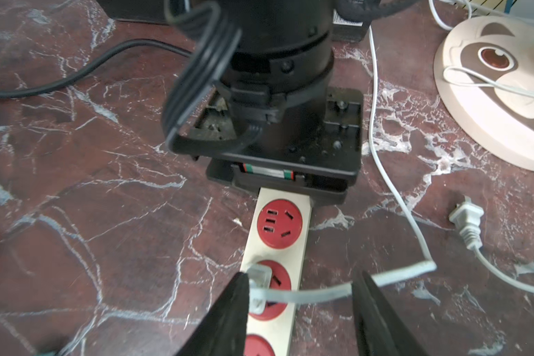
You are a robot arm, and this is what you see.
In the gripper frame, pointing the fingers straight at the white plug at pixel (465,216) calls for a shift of 0.152 m to the right and 0.059 m down.
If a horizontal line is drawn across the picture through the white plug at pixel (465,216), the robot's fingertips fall below it.
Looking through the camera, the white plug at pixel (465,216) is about 0.215 m away.
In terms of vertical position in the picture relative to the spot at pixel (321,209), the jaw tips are further down.
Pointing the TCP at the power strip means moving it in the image down.
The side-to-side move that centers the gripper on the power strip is 0.023 m to the left.
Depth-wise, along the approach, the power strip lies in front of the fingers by 0.029 m.
